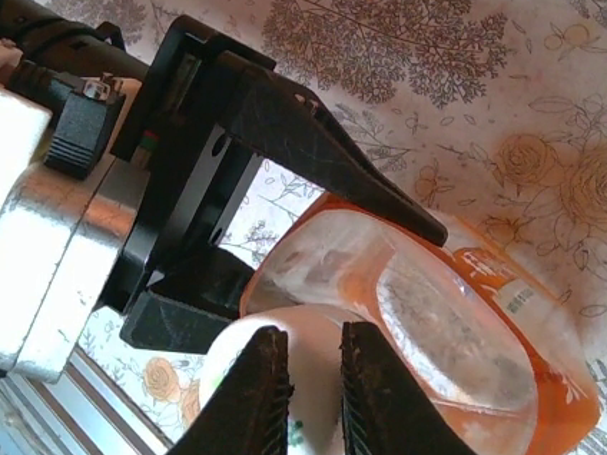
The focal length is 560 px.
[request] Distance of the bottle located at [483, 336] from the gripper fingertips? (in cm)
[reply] 6.6 cm.
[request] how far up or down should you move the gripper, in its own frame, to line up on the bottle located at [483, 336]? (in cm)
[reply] Down by 3.2 cm.
